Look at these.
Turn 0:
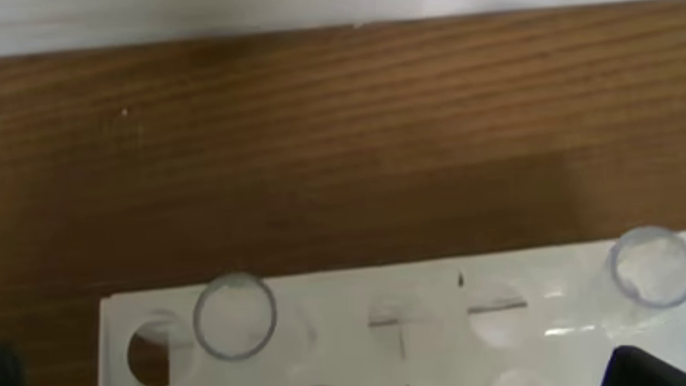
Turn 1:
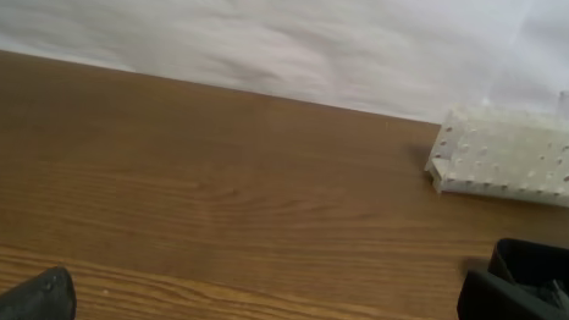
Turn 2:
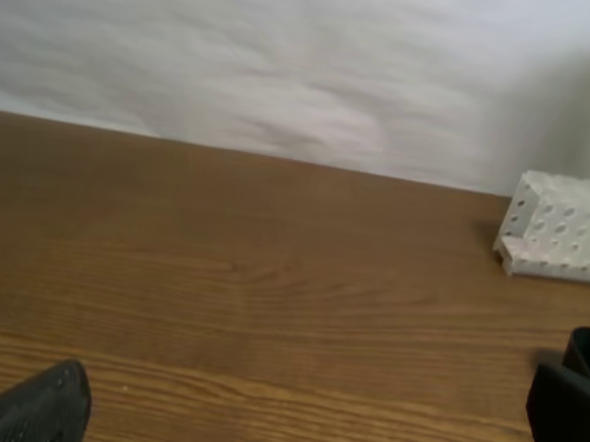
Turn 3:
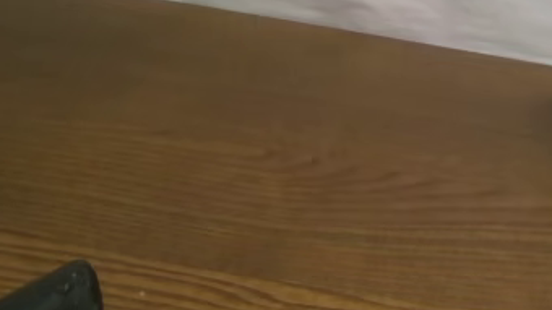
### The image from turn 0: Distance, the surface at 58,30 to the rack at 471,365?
0.237 m

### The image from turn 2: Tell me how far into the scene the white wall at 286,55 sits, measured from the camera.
0.567 m

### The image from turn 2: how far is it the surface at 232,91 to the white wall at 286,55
0.088 m

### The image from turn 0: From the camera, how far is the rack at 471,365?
0.155 m

